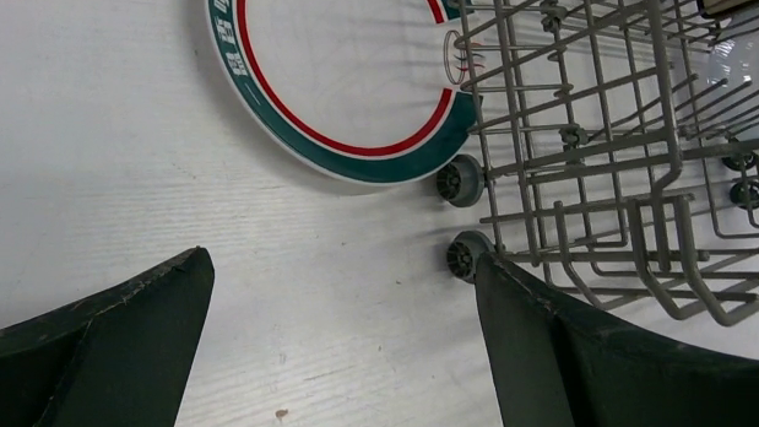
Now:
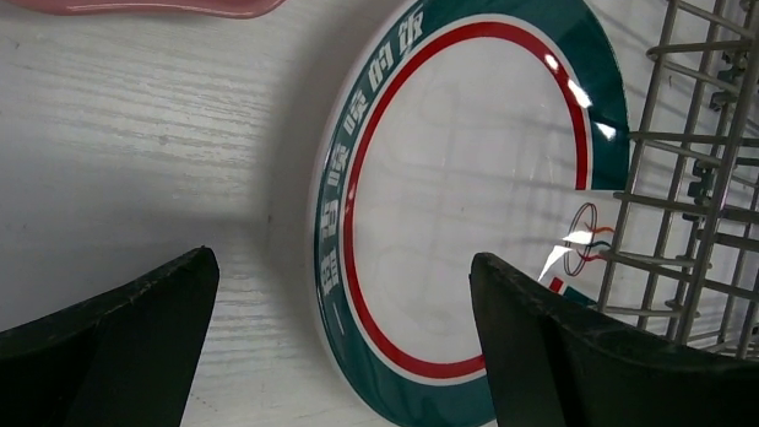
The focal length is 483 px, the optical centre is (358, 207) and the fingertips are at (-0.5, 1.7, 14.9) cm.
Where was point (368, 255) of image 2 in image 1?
[281, 81]
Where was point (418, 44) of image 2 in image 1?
out of view
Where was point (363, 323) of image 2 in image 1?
[297, 125]
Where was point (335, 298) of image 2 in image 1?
[266, 111]
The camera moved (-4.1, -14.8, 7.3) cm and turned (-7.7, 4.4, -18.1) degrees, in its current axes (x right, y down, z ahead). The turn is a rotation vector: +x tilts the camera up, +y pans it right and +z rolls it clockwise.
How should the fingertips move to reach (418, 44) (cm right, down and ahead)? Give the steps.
In image 1: out of view, so can't triangulate
Estimated depth ≈ 17.4 cm
Right of the camera = (x - centre x) · depth / focal length = (418 - 358) · 17.4 / 483 = 2.2 cm
Down from the camera = (y - centre y) · depth / focal length = (44 - 207) · 17.4 / 483 = -5.9 cm
Offset = (right, down, depth) - fingertips = (2.2, -5.9, 17.4) - (-0.5, 1.7, 14.9) = (2.7, -7.6, 2.5) cm
Would the fingertips close on that exact spot? no
